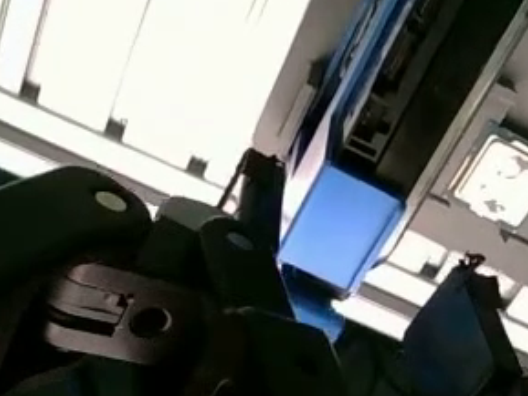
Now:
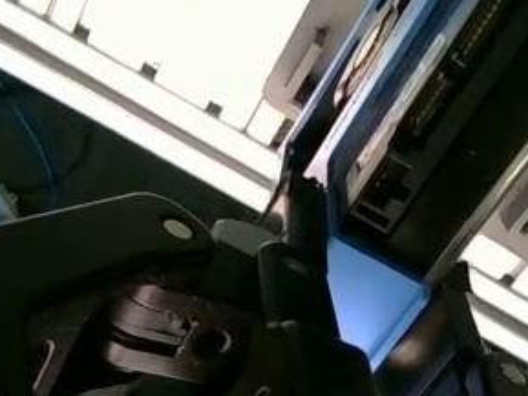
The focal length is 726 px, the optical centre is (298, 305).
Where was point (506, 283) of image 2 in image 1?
out of view
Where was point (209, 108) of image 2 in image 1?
[191, 166]
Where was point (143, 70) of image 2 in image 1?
[108, 129]
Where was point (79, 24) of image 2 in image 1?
[27, 81]
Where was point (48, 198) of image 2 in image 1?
hidden
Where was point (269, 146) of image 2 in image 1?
hidden
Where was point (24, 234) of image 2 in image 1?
on the gripper
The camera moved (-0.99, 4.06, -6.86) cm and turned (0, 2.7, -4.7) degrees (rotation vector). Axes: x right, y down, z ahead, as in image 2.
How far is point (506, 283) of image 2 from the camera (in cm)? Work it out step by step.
Same point in image 1: out of view, so can't triangulate
Depth by eye ≈ 43.3 cm
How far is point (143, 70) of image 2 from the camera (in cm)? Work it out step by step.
Same point in image 1: (108, 129)
Lens distortion: small
Corrected for the turn = (108, 129) rotated by (0, -2.7, 4.7) degrees = (86, 110)
Parallax in x = 86 - 143 = -57 px
Pixels from centre = 86 - 298 = -212 px
Depth = (focal length * move right - pixels from centre * move ahead) / parallax = (726 * (-0.99) - (-212) * (-6.86)) / (-57) = (-718.74 - 1454.32) / (-57) = -2173.06 / (-57) = 38.1 cm
